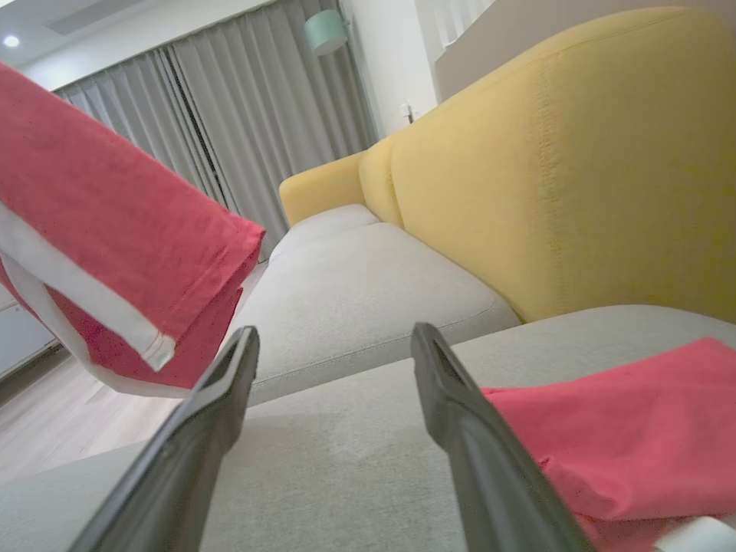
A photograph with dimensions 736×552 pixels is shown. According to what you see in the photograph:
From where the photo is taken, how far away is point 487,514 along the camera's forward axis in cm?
6.2

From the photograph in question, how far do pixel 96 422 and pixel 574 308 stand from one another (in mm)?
1645

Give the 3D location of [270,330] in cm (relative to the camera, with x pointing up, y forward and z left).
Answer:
(-10.3, 69.1, 18.4)

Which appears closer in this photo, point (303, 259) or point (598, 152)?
point (598, 152)

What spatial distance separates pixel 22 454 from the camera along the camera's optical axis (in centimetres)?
125.0

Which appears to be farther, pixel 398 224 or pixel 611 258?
pixel 398 224

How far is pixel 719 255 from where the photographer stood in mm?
549

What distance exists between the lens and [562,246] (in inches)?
21.50

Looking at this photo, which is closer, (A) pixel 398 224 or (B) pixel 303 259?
(B) pixel 303 259

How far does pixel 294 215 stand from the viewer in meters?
2.827

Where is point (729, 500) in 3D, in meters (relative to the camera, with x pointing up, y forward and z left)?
(-0.103, 0.173, -0.167)

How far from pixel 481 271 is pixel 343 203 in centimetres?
211.5

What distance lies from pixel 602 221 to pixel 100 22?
3.976 metres

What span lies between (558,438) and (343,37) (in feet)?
10.786

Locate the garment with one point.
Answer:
[54,192]

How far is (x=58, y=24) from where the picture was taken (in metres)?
2.739

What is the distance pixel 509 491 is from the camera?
6.3cm

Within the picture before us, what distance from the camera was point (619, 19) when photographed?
0.513 metres
